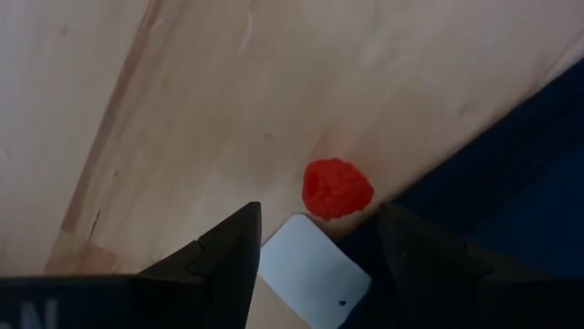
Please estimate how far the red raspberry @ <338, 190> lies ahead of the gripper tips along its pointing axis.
1.0cm
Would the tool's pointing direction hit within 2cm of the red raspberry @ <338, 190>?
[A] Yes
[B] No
[A]
